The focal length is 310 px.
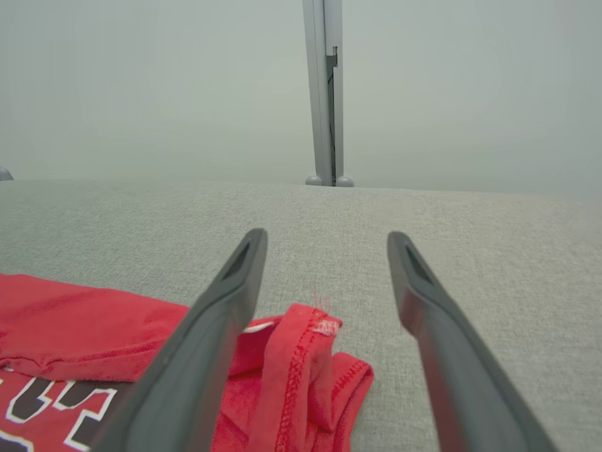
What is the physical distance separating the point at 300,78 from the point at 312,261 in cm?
45.9

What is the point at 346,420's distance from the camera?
0.475 feet

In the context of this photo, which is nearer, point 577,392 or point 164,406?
point 164,406

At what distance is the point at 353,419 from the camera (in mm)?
149

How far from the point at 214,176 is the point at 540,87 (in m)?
0.697

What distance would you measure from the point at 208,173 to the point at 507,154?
2.156 feet

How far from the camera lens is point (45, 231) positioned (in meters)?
0.349

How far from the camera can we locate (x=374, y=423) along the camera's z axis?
0.156 meters

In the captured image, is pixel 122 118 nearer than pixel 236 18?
No

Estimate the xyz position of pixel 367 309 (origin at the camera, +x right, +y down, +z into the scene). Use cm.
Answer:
(4.7, 5.9, 21.3)

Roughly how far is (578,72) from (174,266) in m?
0.662

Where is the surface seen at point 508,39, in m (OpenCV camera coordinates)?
(0.337, -0.305, 0.461)

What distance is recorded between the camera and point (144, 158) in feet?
2.641

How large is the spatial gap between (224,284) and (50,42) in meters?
0.906

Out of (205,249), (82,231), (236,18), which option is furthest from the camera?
(236,18)

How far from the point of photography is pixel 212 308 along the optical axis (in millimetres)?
77

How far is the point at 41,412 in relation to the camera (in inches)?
6.83

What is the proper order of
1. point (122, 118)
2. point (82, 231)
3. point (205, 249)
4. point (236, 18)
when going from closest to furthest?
1. point (205, 249)
2. point (82, 231)
3. point (236, 18)
4. point (122, 118)

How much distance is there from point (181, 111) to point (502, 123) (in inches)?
26.03

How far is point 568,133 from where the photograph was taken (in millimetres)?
506

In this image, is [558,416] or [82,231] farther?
[82,231]

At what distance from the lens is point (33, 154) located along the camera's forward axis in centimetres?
90.2

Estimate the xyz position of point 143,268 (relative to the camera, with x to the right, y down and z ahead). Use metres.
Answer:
(-0.134, 0.036, 0.275)
